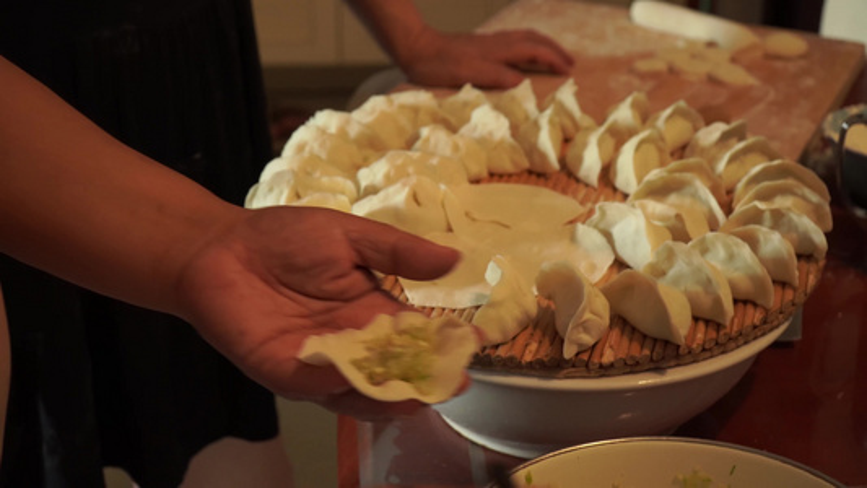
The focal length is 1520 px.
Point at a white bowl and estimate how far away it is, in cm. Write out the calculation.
Pixel: (591, 402)
Opposite edges: (451, 425), (779, 334)
Apparent span = √((779 - 451)² + (425 - 334)²) = 340 px
Actual span ≈ 20.1 cm
Depth = focal length × actual span / apparent span = 1520 × 20.1 / 340 = 89.9 cm
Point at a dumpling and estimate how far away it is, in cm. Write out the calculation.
Pixel: (399, 357)
Opposite edges: (298, 355), (472, 357)
Apparent span = √((472 - 298)² + (357 - 355)²) = 174 px
Actual span ≈ 9.6 cm
Depth = focal length × actual span / apparent span = 1520 × 9.6 / 174 = 83.9 cm
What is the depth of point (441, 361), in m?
0.833
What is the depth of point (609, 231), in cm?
101.4
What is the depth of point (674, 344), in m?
0.888
